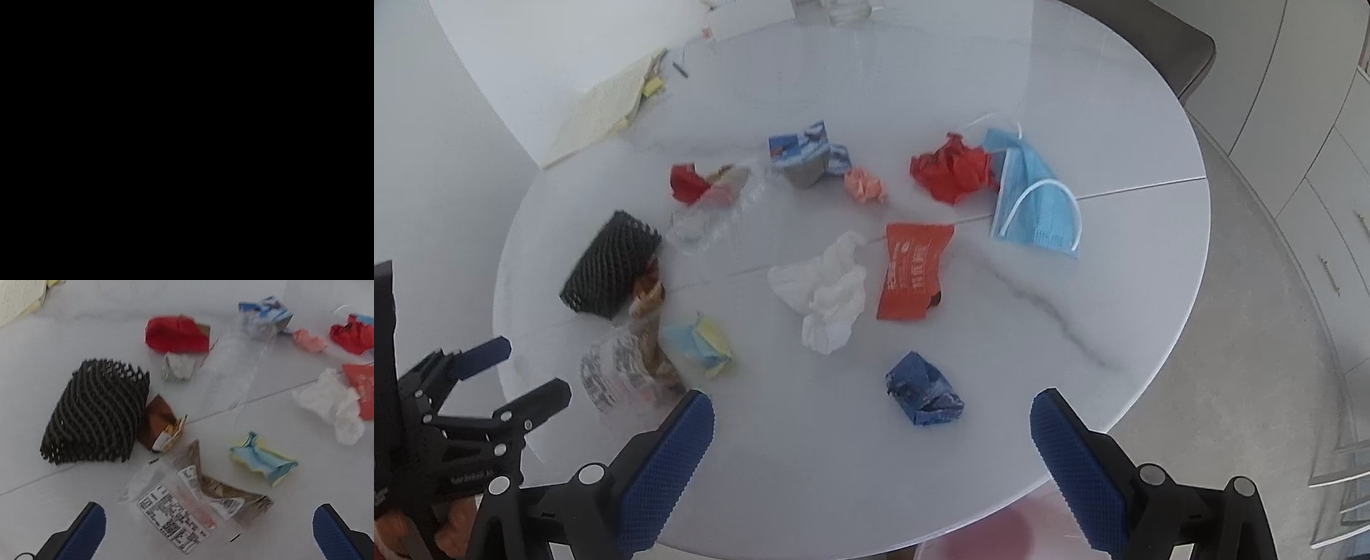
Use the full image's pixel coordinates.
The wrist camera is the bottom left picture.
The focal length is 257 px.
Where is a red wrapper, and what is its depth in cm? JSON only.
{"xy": [176, 334], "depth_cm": 29.9}
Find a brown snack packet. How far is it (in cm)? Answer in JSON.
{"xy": [161, 421], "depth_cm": 25.2}
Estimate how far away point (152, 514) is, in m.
0.183
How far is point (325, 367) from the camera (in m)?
0.318
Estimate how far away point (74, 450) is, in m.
0.239
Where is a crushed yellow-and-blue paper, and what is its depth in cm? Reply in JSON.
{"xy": [262, 459], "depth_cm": 23.3}
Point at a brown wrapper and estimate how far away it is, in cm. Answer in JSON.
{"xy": [235, 500], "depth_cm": 20.4}
